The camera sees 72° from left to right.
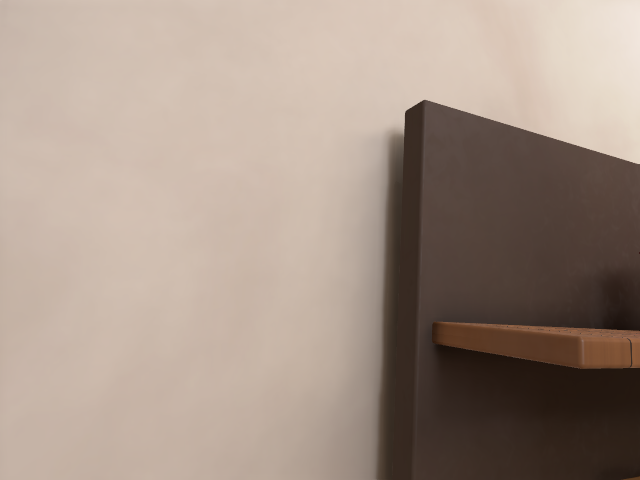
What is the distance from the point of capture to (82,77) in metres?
0.539

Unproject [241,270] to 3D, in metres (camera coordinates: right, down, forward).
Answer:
(-0.107, 0.041, 0.598)

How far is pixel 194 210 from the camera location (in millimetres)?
580

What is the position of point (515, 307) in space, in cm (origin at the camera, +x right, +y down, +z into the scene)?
(30.0, 10.4, 67.6)

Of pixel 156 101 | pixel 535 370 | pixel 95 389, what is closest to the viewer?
pixel 95 389

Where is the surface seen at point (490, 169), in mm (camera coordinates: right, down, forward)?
(264, -109, 683)

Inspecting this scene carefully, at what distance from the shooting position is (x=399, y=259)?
2.327 ft

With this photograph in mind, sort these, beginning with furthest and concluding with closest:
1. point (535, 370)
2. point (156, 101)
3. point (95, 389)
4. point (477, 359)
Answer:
point (535, 370), point (477, 359), point (156, 101), point (95, 389)

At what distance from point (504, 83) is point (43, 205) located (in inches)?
31.66

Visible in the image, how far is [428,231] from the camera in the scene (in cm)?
62.0

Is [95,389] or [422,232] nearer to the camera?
[95,389]

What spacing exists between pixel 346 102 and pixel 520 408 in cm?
53.7

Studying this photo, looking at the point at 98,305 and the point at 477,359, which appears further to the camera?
the point at 477,359

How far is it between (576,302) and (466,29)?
0.529m

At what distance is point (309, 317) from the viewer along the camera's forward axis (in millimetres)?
633

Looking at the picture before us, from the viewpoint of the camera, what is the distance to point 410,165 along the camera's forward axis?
25.72 inches

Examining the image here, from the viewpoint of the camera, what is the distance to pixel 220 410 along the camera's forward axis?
0.568 meters

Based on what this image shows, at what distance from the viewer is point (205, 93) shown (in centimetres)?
60.2

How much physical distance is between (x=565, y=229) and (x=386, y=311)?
0.340m

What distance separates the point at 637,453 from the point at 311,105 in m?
0.810

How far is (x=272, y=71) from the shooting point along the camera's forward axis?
64.8cm

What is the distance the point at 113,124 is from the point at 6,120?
4.35 inches

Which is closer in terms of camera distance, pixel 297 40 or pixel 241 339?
pixel 241 339
